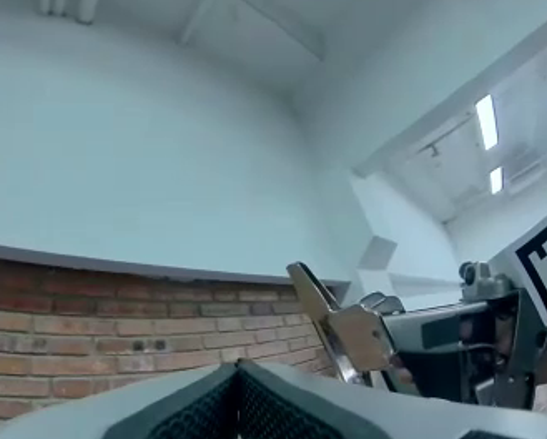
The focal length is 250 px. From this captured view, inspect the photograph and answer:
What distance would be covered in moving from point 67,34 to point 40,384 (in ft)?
4.959

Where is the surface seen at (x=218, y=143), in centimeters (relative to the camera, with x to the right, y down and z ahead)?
(-25.9, -37.4, 118.6)

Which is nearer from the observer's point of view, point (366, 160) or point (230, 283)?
point (230, 283)

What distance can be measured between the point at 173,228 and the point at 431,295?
3.009 m

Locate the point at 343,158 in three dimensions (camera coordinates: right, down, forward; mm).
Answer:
(492, -424, 1759)

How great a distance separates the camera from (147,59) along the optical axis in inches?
45.40

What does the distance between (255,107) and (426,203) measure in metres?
4.317

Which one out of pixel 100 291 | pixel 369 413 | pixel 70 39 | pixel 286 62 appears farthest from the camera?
pixel 286 62

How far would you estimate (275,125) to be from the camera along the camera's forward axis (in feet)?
5.688

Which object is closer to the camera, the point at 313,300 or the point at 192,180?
the point at 313,300

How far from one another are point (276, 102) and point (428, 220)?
3756 mm

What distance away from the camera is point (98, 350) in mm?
542

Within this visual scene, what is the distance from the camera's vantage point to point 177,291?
808 mm

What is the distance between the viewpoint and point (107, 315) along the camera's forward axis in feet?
1.988

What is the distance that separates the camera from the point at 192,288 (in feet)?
2.808

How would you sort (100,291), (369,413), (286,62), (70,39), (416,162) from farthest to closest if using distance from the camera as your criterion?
(416,162)
(286,62)
(70,39)
(100,291)
(369,413)

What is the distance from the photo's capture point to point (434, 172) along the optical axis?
3.819 meters

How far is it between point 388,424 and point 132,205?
81.6 cm

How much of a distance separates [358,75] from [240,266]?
1.678 metres

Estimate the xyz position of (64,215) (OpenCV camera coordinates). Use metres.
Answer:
(-0.565, -0.020, 0.540)

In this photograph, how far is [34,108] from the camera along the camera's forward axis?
0.592 meters

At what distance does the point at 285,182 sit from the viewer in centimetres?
143.0
